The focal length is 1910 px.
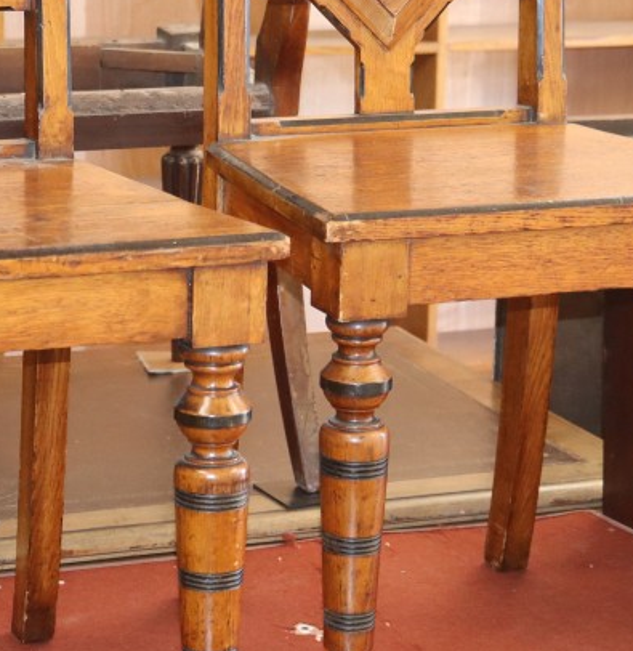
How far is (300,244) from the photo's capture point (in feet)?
5.76

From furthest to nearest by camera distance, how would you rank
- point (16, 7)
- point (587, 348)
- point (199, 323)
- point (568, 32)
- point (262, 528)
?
point (568, 32), point (587, 348), point (262, 528), point (16, 7), point (199, 323)

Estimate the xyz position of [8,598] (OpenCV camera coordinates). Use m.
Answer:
(-0.36, 0.32, 2.22)

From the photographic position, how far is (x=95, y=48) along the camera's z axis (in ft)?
9.59

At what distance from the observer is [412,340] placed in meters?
3.30

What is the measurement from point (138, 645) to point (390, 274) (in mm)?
612

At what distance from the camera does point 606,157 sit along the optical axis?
1.96m

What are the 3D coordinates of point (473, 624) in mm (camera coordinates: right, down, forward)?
(173, 329, 2145)

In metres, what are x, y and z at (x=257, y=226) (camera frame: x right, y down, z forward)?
(-0.05, -0.09, 1.66)

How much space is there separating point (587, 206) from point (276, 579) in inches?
28.9

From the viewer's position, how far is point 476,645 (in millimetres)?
2090

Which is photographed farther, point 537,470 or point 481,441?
point 481,441

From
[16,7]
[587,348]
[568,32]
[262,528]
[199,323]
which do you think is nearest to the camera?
[199,323]

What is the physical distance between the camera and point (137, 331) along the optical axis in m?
1.60

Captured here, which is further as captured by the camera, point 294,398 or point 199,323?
point 294,398

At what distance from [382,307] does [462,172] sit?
239 mm

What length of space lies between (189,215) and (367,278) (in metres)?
0.17

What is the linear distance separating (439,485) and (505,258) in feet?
2.87

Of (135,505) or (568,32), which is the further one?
(568,32)

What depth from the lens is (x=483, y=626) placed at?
7.03 feet

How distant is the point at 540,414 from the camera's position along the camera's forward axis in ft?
7.21

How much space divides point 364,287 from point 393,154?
1.06ft

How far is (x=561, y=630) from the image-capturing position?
2136 mm
